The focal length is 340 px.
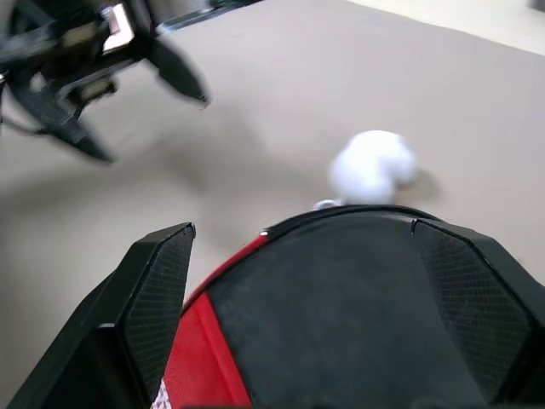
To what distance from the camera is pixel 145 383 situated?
67 mm

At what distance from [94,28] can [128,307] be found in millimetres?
206

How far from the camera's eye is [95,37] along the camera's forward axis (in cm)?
20.8

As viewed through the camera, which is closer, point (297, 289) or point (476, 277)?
point (476, 277)

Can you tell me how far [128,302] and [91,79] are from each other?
0.21m

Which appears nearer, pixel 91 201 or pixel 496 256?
pixel 496 256

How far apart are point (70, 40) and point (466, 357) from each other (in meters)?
0.24

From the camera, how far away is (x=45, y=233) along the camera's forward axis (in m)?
0.29

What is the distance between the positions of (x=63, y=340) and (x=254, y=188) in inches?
9.31

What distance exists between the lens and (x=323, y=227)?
229mm

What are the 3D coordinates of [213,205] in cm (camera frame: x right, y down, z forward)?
(-4.6, 0.1, 28.3)

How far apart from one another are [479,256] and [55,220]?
0.32m

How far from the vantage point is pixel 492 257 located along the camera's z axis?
0.233 ft

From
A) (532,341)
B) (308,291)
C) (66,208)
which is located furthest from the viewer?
(66,208)

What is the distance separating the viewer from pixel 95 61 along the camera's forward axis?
0.22 metres

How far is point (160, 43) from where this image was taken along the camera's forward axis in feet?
0.77

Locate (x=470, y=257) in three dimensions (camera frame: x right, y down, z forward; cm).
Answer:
(4.5, 1.2, 7.5)

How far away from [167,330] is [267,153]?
0.25m

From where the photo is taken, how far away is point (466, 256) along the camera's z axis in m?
0.08

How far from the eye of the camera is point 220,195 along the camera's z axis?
0.949 feet

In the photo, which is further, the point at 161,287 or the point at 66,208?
the point at 66,208

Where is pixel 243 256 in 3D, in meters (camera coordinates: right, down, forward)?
(-0.017, 0.035, 0.226)

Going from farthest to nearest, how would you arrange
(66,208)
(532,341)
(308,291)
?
(66,208), (308,291), (532,341)
